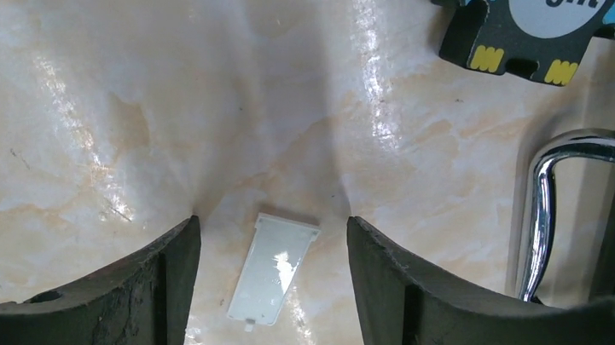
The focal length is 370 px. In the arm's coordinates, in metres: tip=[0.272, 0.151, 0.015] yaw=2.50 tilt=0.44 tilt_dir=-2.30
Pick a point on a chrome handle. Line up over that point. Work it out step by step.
Chrome handle: pixel (612, 146)
Spot straight below the gripper: (272, 219)
Gap right in the picture ≈ 0.110 m
Gap up in the picture ≈ 0.040 m
Picture right, in the arm's axes = (cos(yaw), sin(yaw)) = (cos(2.50), sin(2.50)) = (-0.801, 0.598)
Picture up, in the arm's axes = (-sin(yaw), cos(yaw)) = (-0.598, -0.801)
Move = gap right × picture right + gap up × picture up = 0.110 × (-0.801, 0.598) + 0.040 × (-0.598, -0.801) = (-0.112, 0.034) m
Goal = tip + move = (0.272, 0.151) + (-0.112, 0.034) = (0.160, 0.185) m
Length of the move = √((-0.112)² + 0.034²) = 0.117 m
Lined up before moving (within 0.02 m)? 0.117 ≥ 0.02, so no
